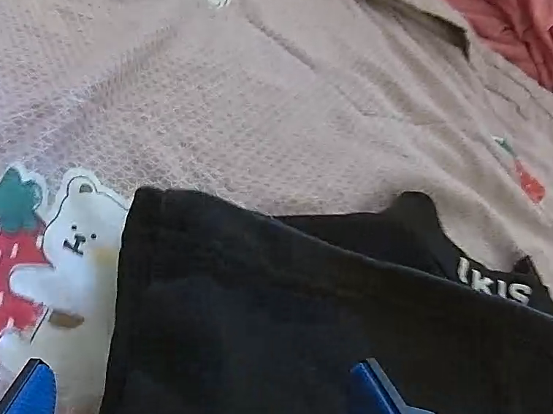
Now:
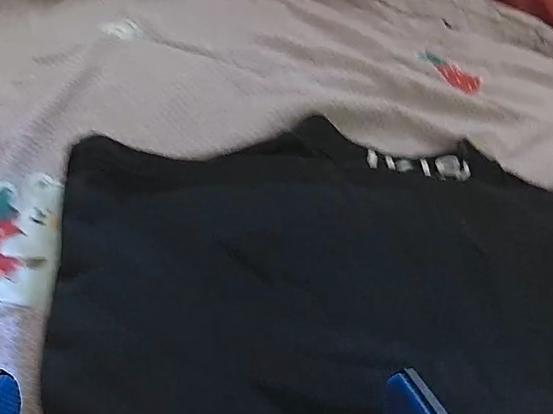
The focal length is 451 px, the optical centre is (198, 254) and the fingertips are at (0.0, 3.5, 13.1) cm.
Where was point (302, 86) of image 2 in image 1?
[401, 143]
